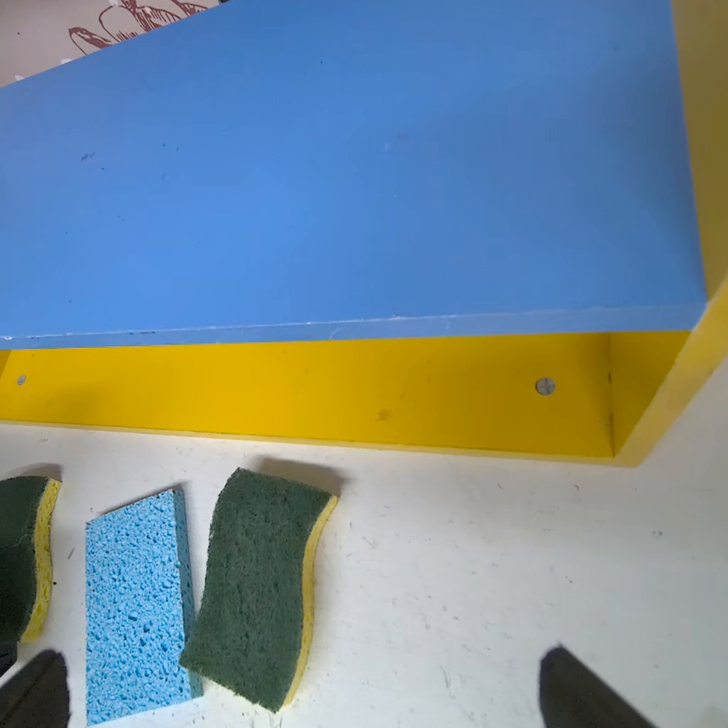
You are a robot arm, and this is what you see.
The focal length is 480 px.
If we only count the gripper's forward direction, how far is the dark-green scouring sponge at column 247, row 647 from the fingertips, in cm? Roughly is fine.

11

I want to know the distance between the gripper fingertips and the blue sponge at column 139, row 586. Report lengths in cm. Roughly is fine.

25

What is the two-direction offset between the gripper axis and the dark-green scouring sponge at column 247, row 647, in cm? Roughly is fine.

left by 3 and down by 14

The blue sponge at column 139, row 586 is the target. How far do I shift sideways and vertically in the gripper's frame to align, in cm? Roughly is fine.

left by 11 and down by 15

